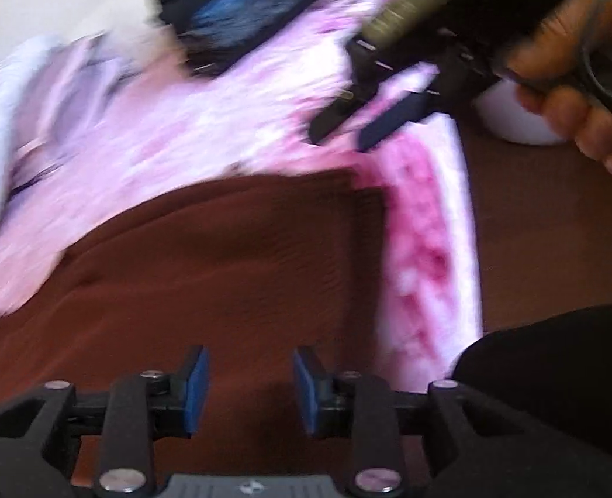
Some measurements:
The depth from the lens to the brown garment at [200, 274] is 29 cm.
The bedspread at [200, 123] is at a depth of 53 cm.
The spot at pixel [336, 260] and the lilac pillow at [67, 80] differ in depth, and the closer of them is the spot at pixel [336, 260].
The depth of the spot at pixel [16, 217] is 78 cm.
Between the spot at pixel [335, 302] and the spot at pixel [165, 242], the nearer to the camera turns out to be the spot at pixel [335, 302].
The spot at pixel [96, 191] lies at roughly 58 cm from the camera.
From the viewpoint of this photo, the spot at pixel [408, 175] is 43 cm away.
